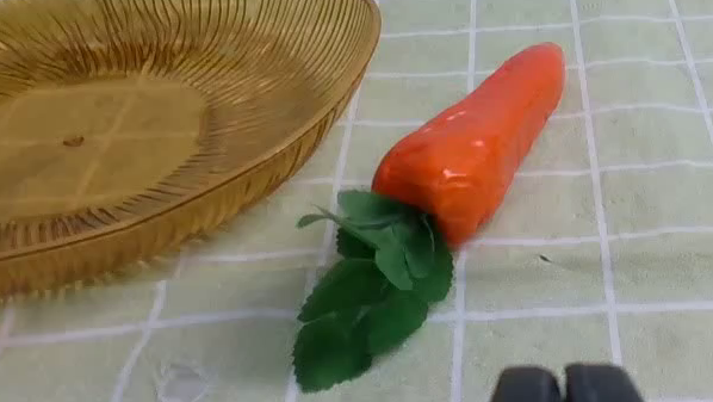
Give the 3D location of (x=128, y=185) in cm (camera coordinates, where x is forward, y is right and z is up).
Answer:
(43.5, -8.6, 0.6)

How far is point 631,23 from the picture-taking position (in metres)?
0.509

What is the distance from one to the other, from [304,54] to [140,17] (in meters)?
0.091

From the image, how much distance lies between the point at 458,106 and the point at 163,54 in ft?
0.577

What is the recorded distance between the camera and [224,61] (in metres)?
0.504

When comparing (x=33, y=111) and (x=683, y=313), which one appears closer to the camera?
(x=683, y=313)

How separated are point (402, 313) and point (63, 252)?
10.5 cm

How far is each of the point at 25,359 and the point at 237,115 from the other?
0.481 ft

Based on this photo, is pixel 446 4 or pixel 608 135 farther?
pixel 446 4

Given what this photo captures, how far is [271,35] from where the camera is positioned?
1.636 ft

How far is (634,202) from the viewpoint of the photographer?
388 millimetres

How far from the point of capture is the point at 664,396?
30.7 centimetres

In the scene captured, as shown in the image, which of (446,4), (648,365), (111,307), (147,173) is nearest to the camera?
(648,365)

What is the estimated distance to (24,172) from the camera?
17.81 inches

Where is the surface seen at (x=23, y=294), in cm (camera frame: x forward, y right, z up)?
(38.7, -11.0, -3.1)

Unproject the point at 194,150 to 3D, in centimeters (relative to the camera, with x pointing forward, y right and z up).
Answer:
(44.9, -6.4, 2.0)

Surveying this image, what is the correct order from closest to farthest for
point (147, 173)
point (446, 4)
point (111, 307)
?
point (111, 307) < point (147, 173) < point (446, 4)

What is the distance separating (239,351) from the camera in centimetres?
34.6

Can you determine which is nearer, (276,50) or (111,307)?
(111,307)

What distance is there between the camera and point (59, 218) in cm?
42.2

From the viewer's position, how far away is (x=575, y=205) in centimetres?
39.0

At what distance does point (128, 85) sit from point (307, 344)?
0.208 meters

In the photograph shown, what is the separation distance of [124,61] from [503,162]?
0.709 ft
